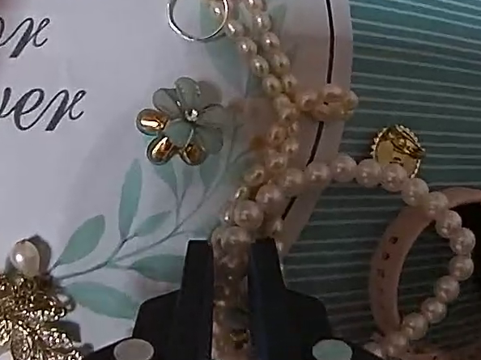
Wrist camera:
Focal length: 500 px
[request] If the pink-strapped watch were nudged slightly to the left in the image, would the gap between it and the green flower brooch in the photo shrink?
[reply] yes
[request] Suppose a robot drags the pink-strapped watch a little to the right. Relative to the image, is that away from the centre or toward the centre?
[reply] away from the centre
